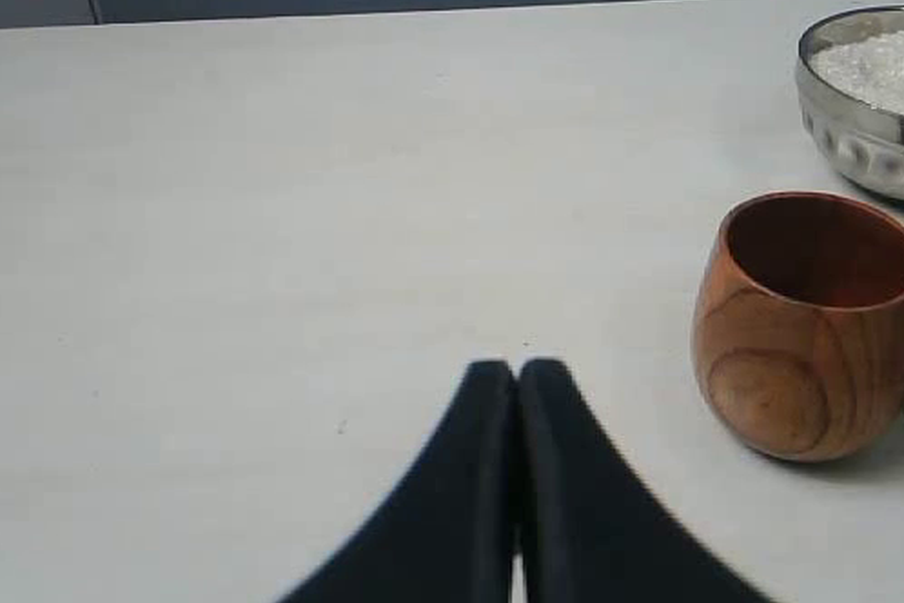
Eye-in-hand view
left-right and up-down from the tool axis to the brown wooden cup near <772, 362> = 8.4 centimetres to the right, 8.0 centimetres down
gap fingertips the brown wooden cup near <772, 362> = 18.8 centimetres
